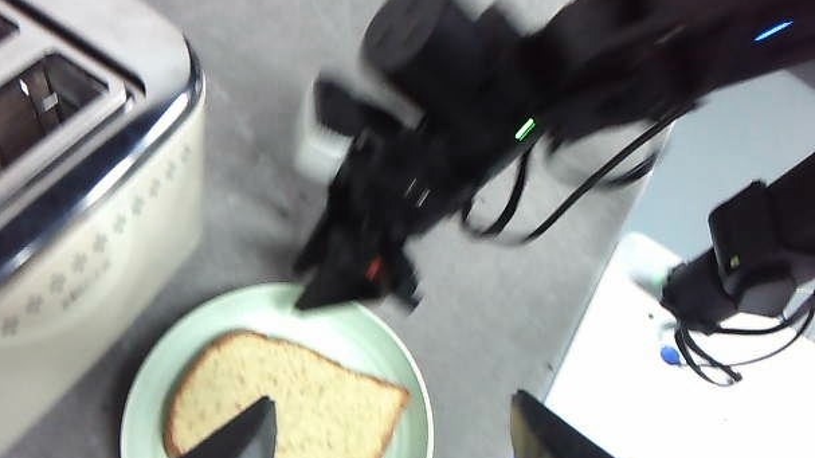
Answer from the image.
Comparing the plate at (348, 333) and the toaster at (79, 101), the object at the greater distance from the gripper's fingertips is the plate.
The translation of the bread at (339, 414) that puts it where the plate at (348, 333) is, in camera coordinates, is 0.2 in right, 2.1 in up and 1.3 in forward.
